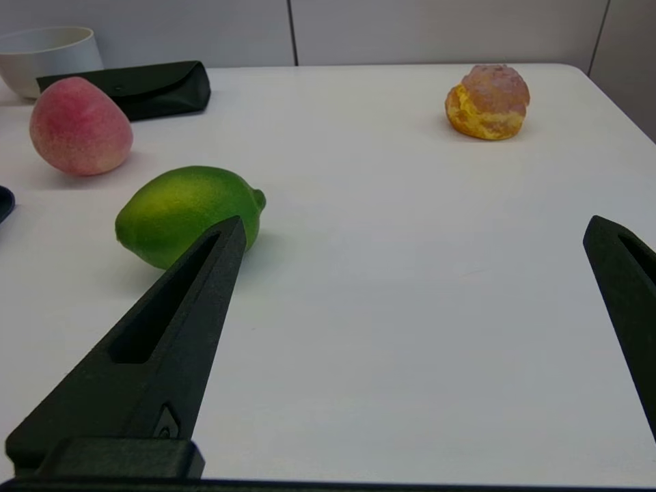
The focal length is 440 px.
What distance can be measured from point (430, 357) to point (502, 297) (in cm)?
6.8

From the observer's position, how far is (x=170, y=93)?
514 millimetres

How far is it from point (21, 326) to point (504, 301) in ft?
1.01

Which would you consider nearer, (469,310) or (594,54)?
(469,310)

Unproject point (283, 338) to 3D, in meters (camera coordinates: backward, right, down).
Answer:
(-0.271, -0.026, 0.056)

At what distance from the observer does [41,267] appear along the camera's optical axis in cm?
34.0

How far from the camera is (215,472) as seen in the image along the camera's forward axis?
0.22 meters

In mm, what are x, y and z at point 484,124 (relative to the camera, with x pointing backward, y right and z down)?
(-415, 153, -119)

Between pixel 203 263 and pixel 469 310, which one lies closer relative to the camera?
pixel 203 263

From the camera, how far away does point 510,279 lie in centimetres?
28.8

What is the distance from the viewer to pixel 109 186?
41.9 centimetres

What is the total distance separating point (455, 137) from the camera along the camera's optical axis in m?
0.44

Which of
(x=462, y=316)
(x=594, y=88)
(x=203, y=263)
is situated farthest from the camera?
(x=594, y=88)

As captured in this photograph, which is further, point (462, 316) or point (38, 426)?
point (462, 316)

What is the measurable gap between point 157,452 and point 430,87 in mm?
560

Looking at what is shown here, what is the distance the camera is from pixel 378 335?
0.873 ft

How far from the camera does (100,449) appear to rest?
0.07m

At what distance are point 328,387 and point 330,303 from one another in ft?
0.20

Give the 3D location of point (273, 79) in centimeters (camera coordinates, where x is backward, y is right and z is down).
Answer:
(-60.1, -7.1, -22.3)

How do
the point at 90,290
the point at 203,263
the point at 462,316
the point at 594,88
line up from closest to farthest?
the point at 203,263, the point at 462,316, the point at 90,290, the point at 594,88

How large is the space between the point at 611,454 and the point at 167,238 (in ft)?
0.89

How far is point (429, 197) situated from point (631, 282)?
27.5 centimetres

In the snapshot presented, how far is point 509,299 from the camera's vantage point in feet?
0.91
